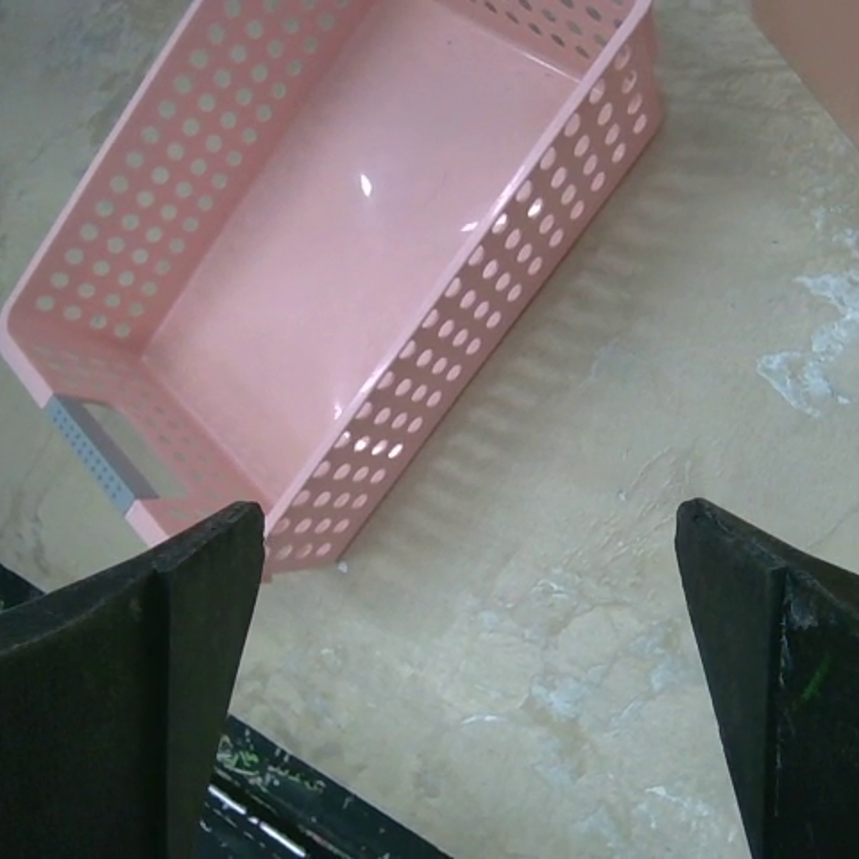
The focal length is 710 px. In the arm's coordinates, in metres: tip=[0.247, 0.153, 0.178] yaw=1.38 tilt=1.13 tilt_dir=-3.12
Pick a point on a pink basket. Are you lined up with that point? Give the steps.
Pink basket: at (337, 188)
Where the gripper would land if lowered straight down: (633, 545)
Error right in the image ≈ -0.151 m
Error up in the image ≈ 0.198 m
Image right, in the arm's axes = (cos(yaw), sin(yaw)) = (cos(1.38), sin(1.38)) = (0.190, 0.982)
Image up, in the arm's axes = (-sin(yaw), cos(yaw)) = (-0.982, 0.190)
Move = error right · image right + error up · image up = -0.151 · (0.190, 0.982) + 0.198 · (-0.982, 0.190) = (-0.223, -0.111) m
Target = tip + move = (0.247, 0.153) + (-0.223, -0.111) = (0.024, 0.042) m
Distance to move = √((-0.223)² + (-0.111)²) = 0.249 m
Lined up (within 0.02 m)? 0.249 ≥ 0.02, so no
